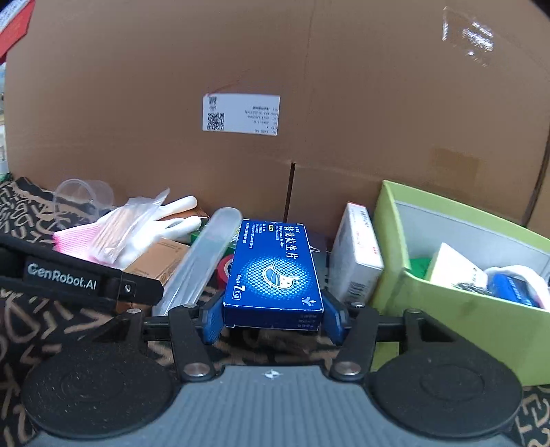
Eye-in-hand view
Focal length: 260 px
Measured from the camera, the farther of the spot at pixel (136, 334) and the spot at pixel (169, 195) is the spot at pixel (169, 195).
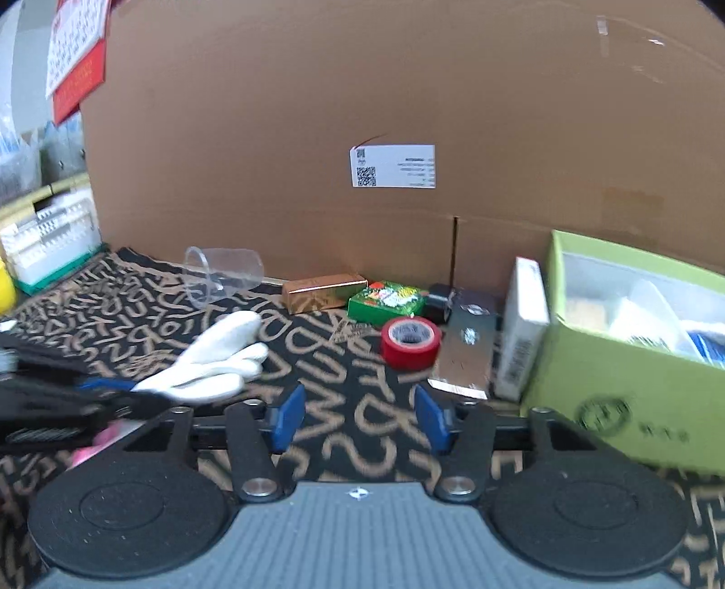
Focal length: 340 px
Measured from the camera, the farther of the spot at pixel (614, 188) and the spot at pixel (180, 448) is the spot at pixel (614, 188).
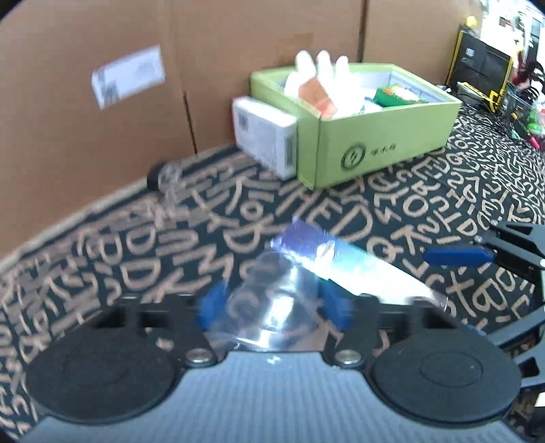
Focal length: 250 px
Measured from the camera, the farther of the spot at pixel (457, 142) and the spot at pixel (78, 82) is the spot at pixel (457, 142).
